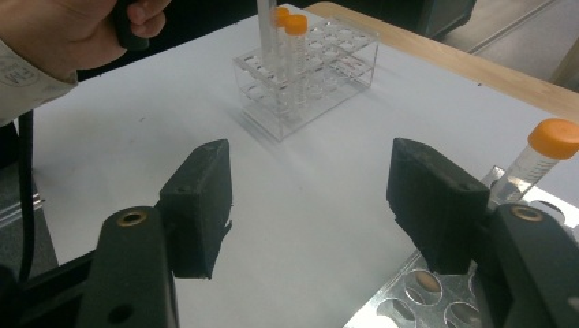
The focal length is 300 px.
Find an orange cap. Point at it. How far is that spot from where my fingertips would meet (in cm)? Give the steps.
Where the fingertips would meet: at (312, 181), depth: about 11.2 cm
Orange cap: at (553, 138), depth: about 14.9 cm
Ahead = object depth - fingertip depth = 14.9 - 11.2 = 3.7 cm
Right of the fingertips: about 12.5 cm
Down from the fingertips: about -1.9 cm
Total distance = sqrt(ahead^2 + right^2 + down^2) = sqrt(3.7^2 + 12.5^2 + (-1.9)^2) = 13.2 cm
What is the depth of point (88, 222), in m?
0.28
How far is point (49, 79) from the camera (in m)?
0.24
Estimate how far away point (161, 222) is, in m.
0.07
